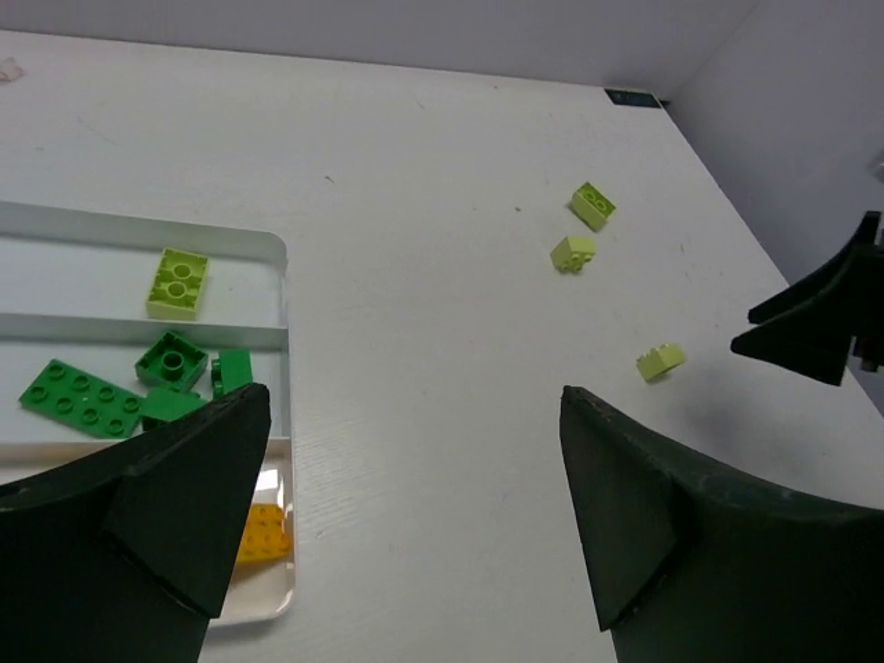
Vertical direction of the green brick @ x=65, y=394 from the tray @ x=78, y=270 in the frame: down
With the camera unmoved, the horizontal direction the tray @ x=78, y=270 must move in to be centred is right.
